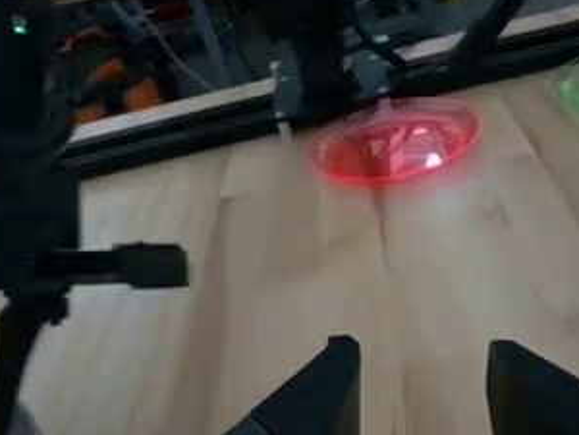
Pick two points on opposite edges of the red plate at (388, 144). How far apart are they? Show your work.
Physical size ≈ 15.8 cm
Edge pixels: (315, 162), (477, 117)
Size in the image = √((477 − 315)² + (162 − 117)²) = 168 px
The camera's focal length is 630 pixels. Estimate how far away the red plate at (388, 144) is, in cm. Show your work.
Distance from the camera = focal length × physical size / size in the image = 630 × 15.8 / 168 = 59.2 cm
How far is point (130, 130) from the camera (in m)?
0.721
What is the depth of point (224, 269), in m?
0.473
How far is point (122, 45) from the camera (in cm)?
286.2
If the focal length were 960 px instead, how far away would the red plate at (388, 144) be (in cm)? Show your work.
Distance from the camera = focal length × physical size / size in the image = 960 × 15.8 / 168 = 90.3 cm
